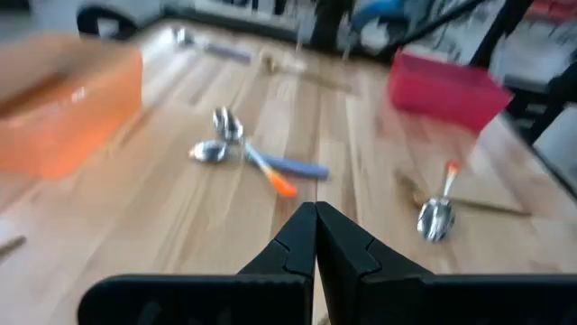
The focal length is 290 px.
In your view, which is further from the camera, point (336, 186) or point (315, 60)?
point (315, 60)

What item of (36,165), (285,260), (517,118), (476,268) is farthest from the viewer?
(517,118)

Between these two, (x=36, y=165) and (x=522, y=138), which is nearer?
(x=36, y=165)

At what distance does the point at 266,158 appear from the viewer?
34.5cm

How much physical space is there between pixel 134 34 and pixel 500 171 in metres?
0.669

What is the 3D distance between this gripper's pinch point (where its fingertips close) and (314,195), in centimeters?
21.5

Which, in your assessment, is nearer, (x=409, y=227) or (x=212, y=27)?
(x=409, y=227)

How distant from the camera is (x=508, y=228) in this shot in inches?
13.20

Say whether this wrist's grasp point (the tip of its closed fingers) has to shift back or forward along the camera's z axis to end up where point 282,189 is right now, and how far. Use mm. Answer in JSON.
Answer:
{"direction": "forward", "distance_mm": 196}

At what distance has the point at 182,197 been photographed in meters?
0.290

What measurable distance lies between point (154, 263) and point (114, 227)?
52 millimetres

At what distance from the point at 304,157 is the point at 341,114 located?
138 millimetres

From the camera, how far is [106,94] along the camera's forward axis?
12.15 inches

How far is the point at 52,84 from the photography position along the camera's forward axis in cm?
37.6

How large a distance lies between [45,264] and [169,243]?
8.7cm

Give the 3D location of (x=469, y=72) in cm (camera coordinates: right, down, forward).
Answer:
(34.2, -17.6, 55.3)

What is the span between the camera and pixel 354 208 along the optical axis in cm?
31.8

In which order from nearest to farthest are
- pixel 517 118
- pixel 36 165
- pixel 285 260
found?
pixel 285 260, pixel 36 165, pixel 517 118

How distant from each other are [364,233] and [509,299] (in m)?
0.043

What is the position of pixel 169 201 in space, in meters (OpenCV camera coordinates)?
(-0.117, 0.036, 0.283)

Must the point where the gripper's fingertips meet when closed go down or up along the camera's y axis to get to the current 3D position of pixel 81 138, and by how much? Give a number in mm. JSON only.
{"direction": "up", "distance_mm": 45}

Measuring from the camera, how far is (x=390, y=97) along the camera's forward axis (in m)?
0.531

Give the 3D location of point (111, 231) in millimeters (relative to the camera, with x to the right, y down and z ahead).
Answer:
(-154, 57, 249)

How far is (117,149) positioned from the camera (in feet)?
1.061

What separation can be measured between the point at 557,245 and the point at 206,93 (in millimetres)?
492

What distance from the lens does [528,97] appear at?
26.81 inches

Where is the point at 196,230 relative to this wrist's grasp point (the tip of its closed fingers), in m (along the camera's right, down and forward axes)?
(-0.095, 0.040, 0.155)
